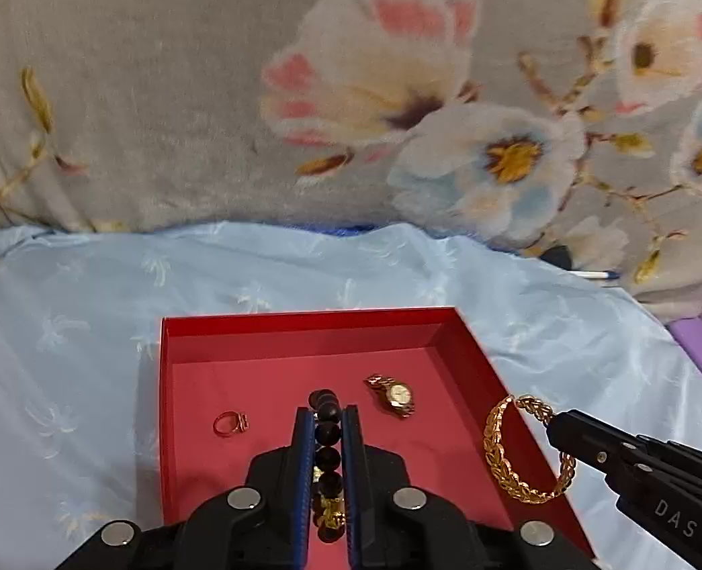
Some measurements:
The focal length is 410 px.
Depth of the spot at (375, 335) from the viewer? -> 34.2 cm
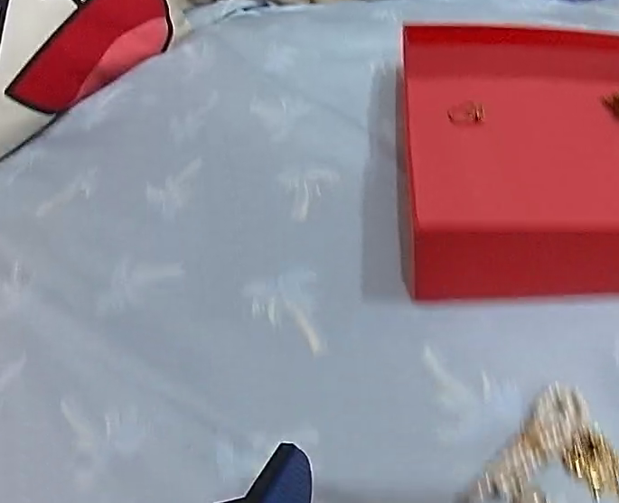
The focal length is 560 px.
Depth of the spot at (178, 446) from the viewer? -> 21.8 cm
